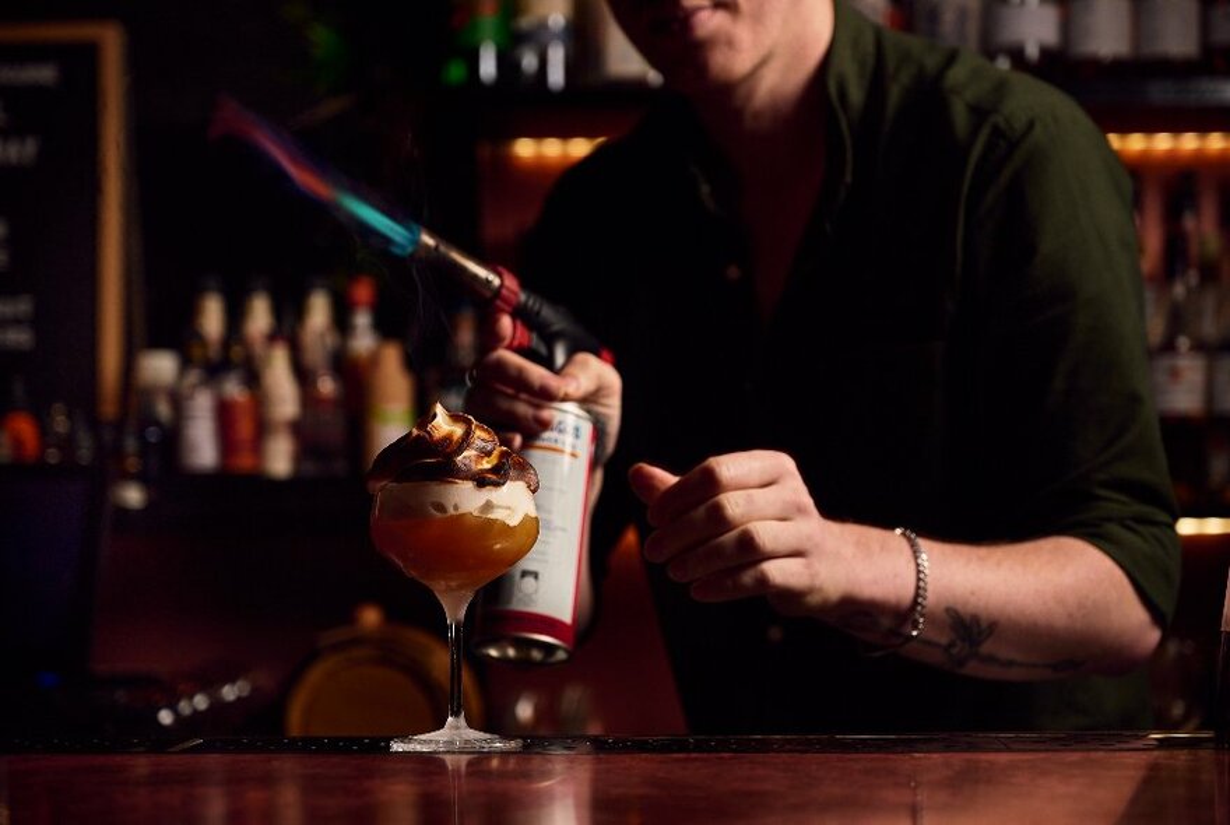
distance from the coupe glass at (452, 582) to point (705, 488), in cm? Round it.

16

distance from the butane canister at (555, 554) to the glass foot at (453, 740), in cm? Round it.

16

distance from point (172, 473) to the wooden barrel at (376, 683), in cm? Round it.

37

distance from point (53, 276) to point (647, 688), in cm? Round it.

93

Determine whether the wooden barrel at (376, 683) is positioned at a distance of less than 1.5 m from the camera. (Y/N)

N

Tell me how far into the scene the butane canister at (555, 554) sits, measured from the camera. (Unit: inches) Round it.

57

